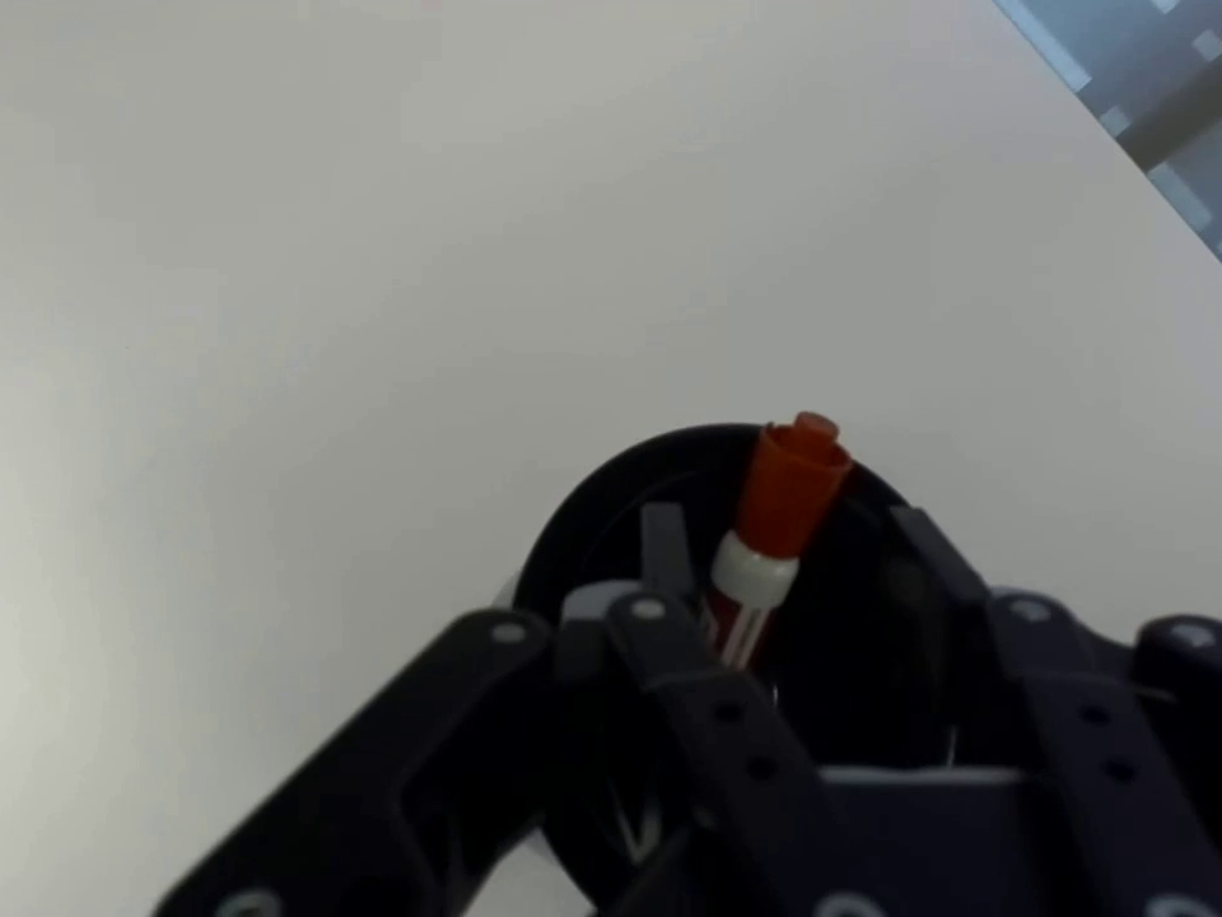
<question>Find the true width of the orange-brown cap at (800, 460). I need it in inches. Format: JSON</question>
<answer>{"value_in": 0.7}</answer>
